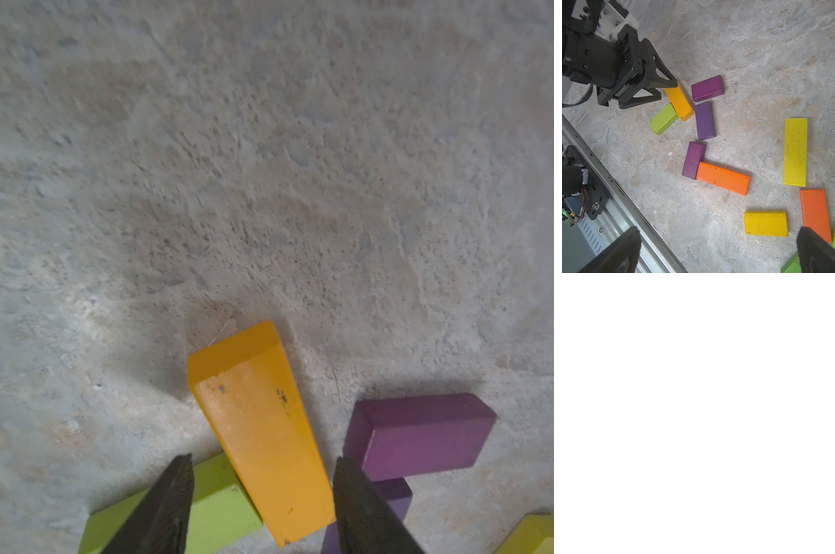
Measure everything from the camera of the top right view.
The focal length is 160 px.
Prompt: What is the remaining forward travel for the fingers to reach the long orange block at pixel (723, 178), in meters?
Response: Something like 0.149 m.

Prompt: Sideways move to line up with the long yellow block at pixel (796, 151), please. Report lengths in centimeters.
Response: It's 10.9 cm right.

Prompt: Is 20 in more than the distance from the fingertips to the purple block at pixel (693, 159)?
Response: Yep

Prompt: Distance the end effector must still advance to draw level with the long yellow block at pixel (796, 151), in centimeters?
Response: Roughly 13.9 cm.

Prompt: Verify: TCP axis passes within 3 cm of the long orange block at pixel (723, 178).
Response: Nope

